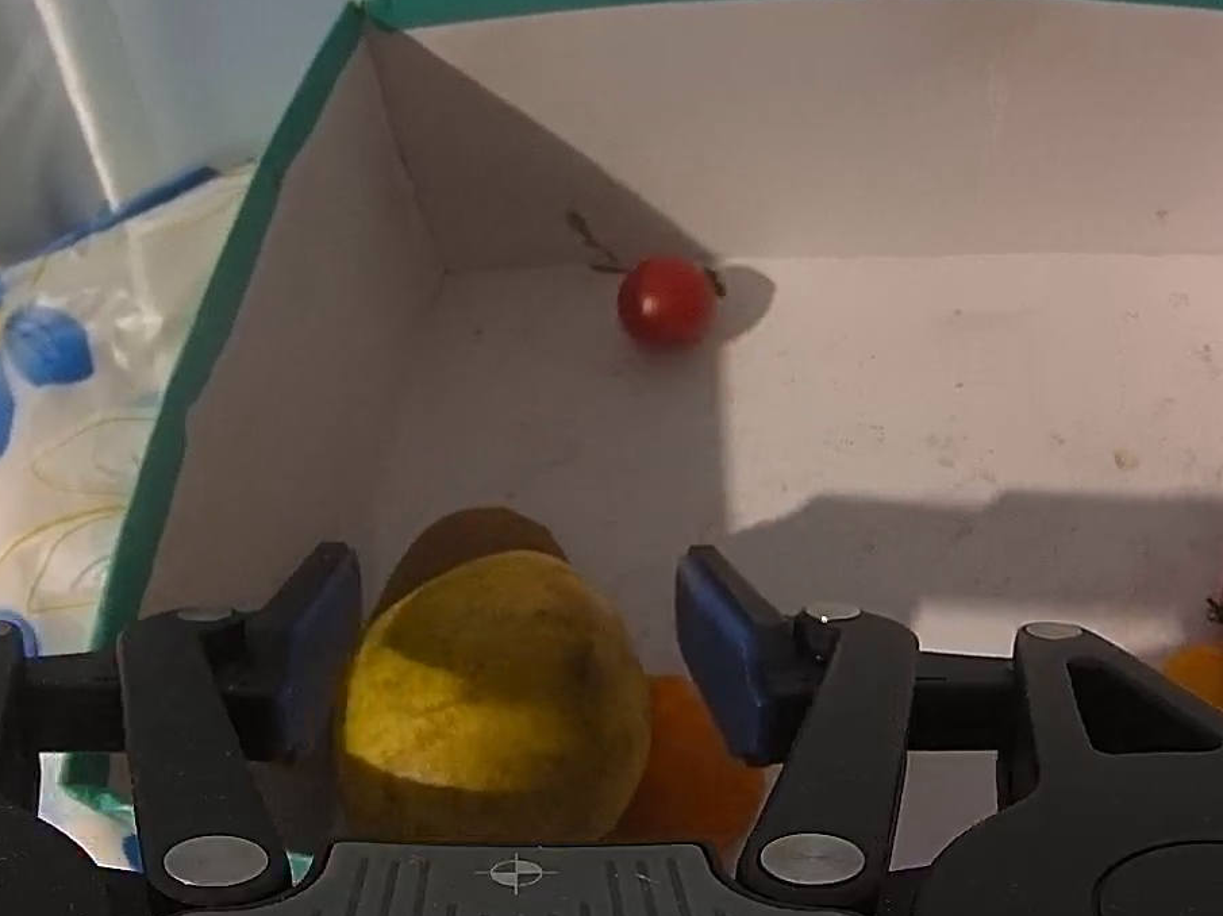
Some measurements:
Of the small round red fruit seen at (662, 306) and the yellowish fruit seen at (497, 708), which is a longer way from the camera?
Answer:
the small round red fruit
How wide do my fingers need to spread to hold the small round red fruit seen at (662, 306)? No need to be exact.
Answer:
3 centimetres
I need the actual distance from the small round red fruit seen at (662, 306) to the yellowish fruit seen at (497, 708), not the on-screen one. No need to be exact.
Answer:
15 centimetres
